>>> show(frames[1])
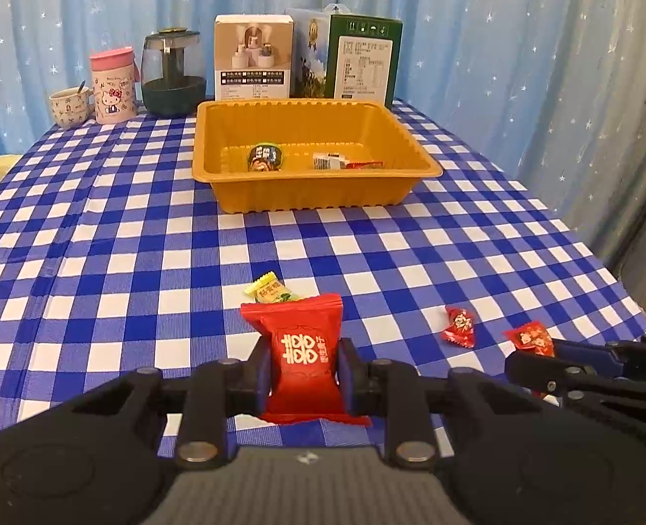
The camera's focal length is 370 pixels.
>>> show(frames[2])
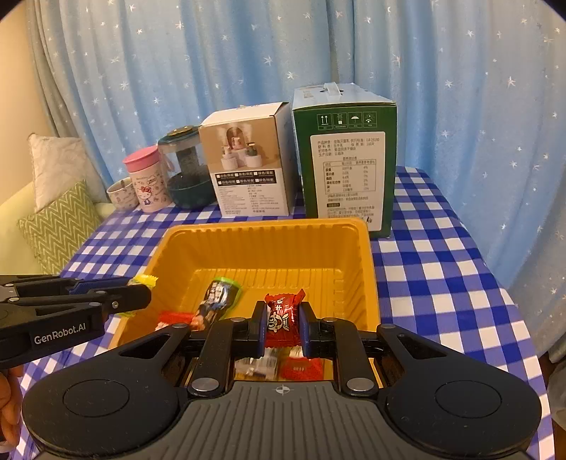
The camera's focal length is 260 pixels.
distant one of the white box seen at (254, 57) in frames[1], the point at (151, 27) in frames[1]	the point at (151, 27) in frames[1]
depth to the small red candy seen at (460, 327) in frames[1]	0.292m
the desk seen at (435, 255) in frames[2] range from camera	0.342m
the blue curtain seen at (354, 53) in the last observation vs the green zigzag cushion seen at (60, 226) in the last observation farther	the green zigzag cushion
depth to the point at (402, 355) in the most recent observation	0.066m
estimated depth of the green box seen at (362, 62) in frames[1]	0.532m
